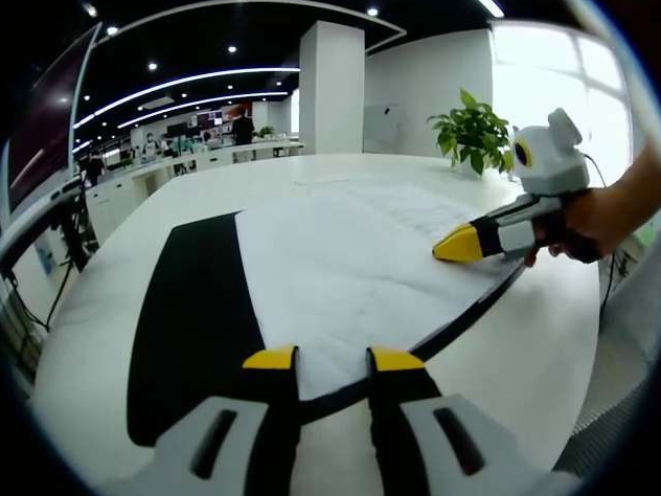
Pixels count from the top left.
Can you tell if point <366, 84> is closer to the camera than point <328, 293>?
no

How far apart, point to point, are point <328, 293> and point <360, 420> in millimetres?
98 millimetres

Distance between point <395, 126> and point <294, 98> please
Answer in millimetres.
4372 millimetres

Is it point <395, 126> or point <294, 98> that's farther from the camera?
point <294, 98>

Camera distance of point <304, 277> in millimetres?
184 millimetres

